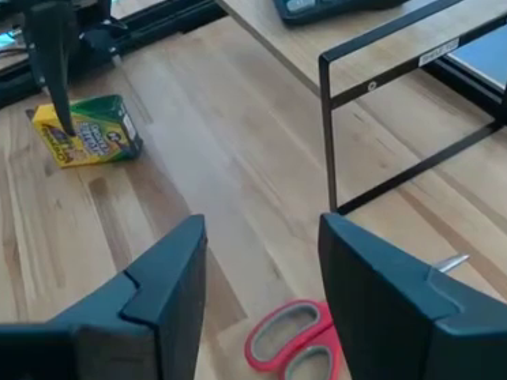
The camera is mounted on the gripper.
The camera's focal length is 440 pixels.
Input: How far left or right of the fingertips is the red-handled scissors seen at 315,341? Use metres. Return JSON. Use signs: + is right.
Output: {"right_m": 0.055}
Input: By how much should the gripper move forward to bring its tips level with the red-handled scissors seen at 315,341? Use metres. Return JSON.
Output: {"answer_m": 0.170}
